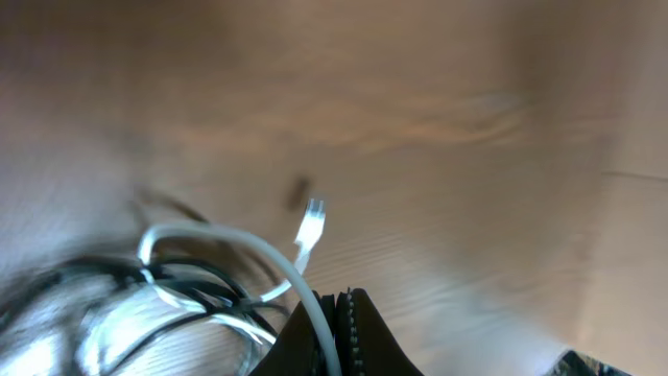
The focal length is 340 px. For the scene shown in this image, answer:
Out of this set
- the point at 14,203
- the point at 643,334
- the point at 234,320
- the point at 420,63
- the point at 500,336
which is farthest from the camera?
the point at 643,334

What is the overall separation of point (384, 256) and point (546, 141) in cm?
32.3

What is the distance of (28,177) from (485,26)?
370 millimetres

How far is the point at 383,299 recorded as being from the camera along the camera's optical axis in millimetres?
312

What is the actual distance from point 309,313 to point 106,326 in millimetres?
158

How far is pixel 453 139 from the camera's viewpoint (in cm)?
33.2

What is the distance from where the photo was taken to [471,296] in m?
0.416

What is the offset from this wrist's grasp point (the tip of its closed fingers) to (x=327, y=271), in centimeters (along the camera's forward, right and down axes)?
(16.8, -0.6, 3.0)

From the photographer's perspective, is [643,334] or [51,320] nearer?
[51,320]

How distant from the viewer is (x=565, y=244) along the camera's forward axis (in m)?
0.598

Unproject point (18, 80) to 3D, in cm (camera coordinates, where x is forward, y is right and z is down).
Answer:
(13.8, -13.1, -4.4)

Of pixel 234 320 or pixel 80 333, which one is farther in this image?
pixel 234 320

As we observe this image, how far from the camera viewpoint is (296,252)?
242 mm

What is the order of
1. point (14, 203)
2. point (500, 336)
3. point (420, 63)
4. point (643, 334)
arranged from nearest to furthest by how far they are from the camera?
1. point (14, 203)
2. point (420, 63)
3. point (500, 336)
4. point (643, 334)

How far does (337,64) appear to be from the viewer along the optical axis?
9.15 inches

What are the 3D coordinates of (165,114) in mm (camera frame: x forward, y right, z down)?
(174, -88, -38)

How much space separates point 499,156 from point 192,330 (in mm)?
357

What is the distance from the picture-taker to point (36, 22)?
0.454 ft

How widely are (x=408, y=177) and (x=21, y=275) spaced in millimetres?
259

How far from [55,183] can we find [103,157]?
0.072 feet

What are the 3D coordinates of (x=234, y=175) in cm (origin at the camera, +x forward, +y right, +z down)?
(20.3, -6.1, -0.7)

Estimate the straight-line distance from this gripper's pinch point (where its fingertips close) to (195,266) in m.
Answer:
0.132

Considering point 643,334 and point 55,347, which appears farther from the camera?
point 643,334

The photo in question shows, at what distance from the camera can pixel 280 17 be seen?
0.202m

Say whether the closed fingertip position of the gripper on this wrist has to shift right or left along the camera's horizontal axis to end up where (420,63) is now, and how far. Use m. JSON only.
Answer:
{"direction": "right", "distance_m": 0.071}

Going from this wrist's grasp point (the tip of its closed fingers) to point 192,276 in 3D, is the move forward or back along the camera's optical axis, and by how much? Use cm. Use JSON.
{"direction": "forward", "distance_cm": 10.3}

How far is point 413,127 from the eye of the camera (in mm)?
293
